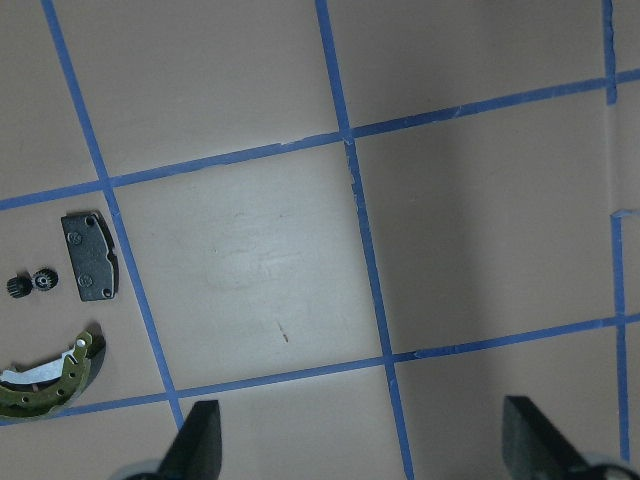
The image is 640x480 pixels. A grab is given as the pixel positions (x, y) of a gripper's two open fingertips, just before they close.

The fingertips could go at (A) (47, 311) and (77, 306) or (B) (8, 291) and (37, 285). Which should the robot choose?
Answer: B

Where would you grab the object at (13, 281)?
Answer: [[16, 269], [23, 300]]

